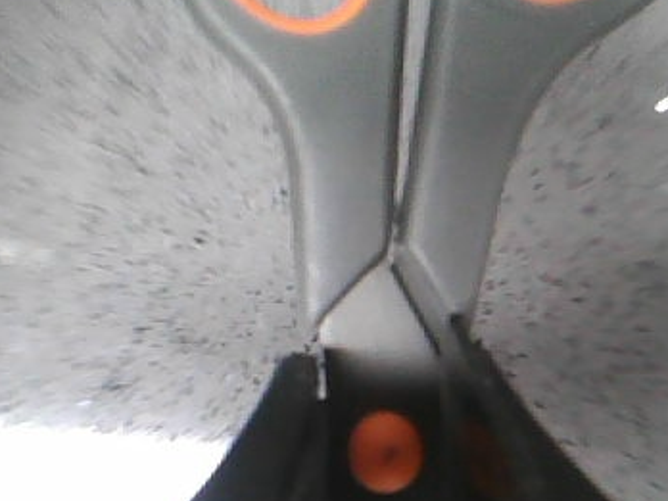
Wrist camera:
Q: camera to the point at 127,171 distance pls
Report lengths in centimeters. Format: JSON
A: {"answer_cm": 26.9}
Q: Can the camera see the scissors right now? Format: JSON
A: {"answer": true}
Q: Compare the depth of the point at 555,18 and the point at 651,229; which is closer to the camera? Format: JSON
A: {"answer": "point at 555,18"}
